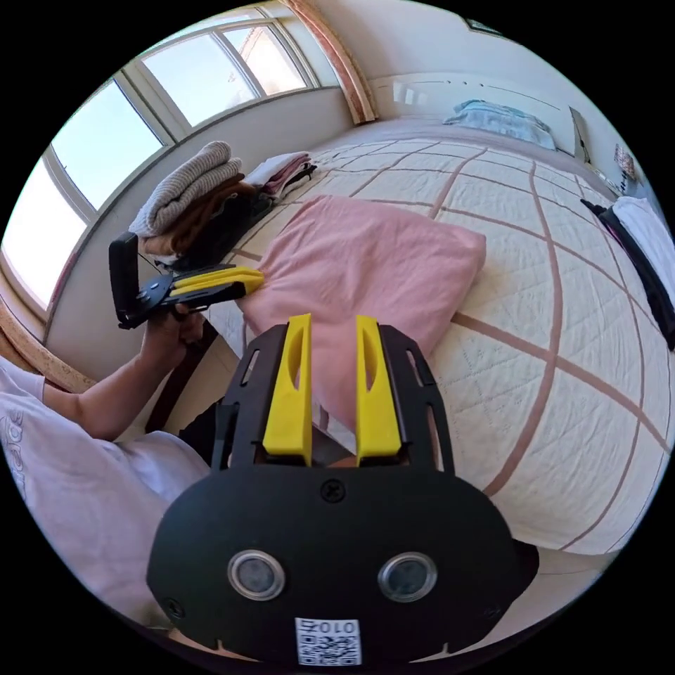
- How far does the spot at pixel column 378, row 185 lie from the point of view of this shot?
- 29.4 cm
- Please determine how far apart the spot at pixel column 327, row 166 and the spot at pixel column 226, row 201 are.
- 34.9 cm
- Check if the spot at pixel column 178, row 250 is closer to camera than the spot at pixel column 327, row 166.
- yes
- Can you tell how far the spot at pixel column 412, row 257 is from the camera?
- 15.6 cm
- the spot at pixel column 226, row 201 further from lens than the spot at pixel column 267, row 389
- yes
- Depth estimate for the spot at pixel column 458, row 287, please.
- 13.2 cm
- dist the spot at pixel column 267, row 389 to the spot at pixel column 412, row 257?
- 15.5 cm
